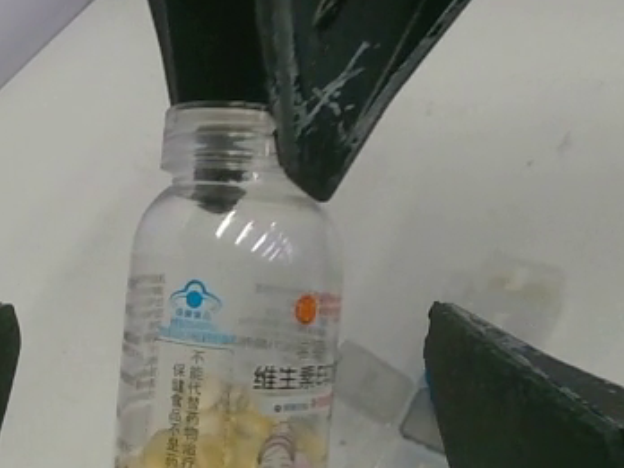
Between point (583, 398) and point (585, 26), the more distant from the lens is point (585, 26).
Point (153, 282) lies at roughly one hundred fifty-one millimetres from the camera.
From point (583, 398) to point (585, 26) it is four hundred ninety-five millimetres.
The straight-line distance between point (153, 282) and point (562, 370) is eighty-three millimetres.
From where the picture was taken, point (485, 456) is about one hundred eighteen millimetres away.
The scene depth at point (551, 361) is one hundred fourteen millimetres.
